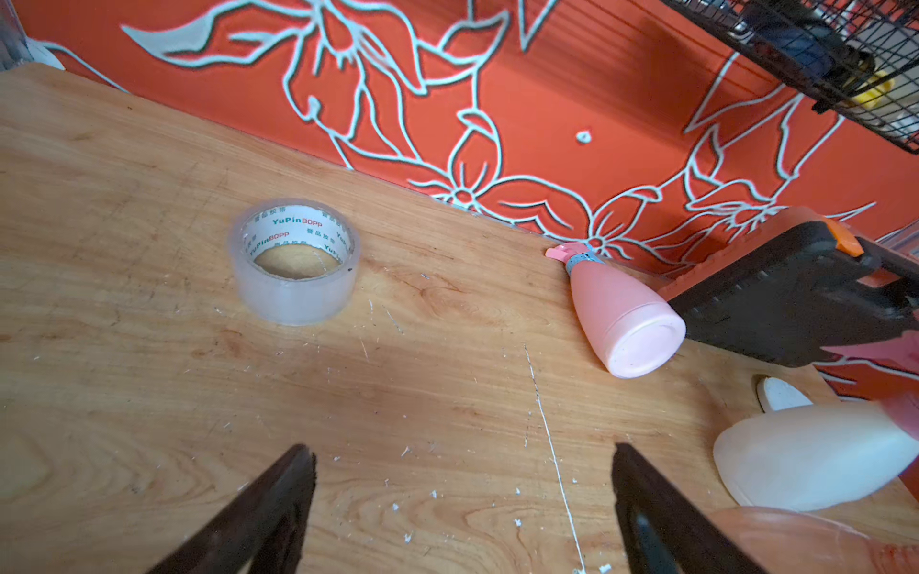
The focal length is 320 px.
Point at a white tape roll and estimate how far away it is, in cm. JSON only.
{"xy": [282, 222], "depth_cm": 27.8}
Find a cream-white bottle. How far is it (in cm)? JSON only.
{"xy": [802, 459], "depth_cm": 27.0}
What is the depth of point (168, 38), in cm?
33.1
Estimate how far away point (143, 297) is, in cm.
22.8
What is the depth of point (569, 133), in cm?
40.8
